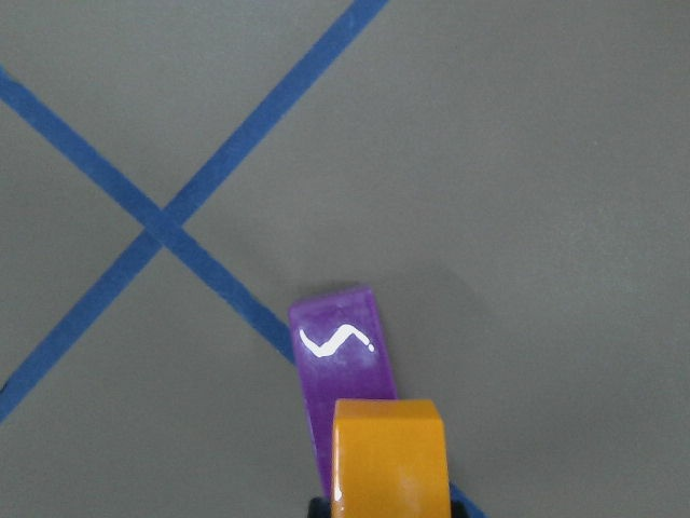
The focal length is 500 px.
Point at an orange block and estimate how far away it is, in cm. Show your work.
Location: (389, 442)
Edge pixels: (333, 458), (445, 458)
Apparent size = 445 - 333 = 112 px
Physical size ≈ 3.1 cm
Depth = focal length * physical size / apparent size = 500 * 3.1 / 112 = 13.8 cm
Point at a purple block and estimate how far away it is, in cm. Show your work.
Location: (341, 356)
Edge pixels: (304, 399), (392, 381)
Apparent size = sqrt((392 - 304)^2 + (399 - 381)^2) = 90 px
Physical size ≈ 3.1 cm
Depth = focal length * physical size / apparent size = 500 * 3.1 / 90 = 17.2 cm
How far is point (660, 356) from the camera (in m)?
0.201
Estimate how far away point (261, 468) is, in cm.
20.2
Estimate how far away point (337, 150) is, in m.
0.196
